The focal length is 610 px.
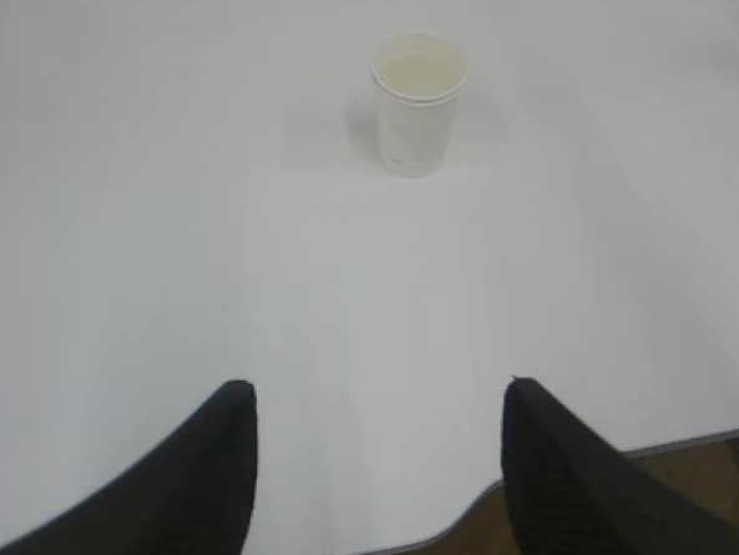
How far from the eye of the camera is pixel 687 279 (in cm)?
41.5

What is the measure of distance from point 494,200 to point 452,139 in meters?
0.071

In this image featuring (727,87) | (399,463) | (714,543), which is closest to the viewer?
(714,543)

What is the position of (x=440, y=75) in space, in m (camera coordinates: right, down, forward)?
(0.050, -0.142, 0.428)

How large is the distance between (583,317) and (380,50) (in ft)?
0.742

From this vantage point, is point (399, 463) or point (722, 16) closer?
point (399, 463)

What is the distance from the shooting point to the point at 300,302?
15.93 inches

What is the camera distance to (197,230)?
0.440m

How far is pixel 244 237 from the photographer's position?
43.6cm

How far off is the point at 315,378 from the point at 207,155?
21.4 cm

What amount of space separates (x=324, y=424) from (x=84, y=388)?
0.146 m

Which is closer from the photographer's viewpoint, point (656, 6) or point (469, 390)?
point (469, 390)

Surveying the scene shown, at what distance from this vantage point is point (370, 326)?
15.53 inches

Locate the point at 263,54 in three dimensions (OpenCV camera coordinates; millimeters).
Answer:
(-97, -204, 558)

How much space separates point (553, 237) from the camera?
1.430ft

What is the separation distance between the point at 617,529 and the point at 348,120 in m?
0.466

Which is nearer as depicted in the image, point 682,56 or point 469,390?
point 469,390

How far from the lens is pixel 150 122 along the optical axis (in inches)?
19.84

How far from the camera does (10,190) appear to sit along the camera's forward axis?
46.1cm

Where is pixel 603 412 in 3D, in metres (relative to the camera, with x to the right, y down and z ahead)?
(0.137, 0.078, 0.362)

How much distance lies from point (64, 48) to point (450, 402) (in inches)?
18.67

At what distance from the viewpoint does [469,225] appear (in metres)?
0.443

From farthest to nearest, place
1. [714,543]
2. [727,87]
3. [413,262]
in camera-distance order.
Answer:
[727,87]
[413,262]
[714,543]
